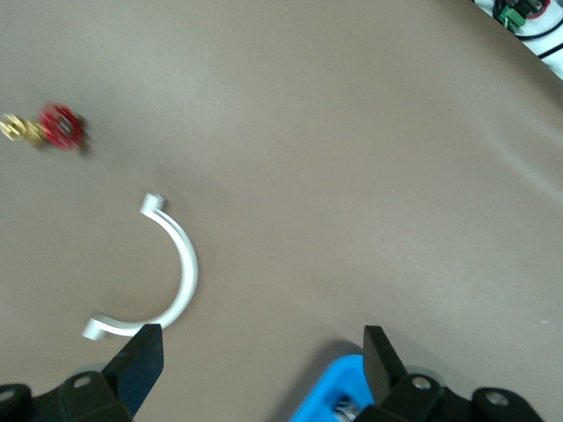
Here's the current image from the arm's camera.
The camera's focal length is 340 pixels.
Along the gripper's pointing direction, how far is the fingertip plane from the white curved bracket in inches? Just the number.
9.8

do i go right to grab the white curved bracket?
no

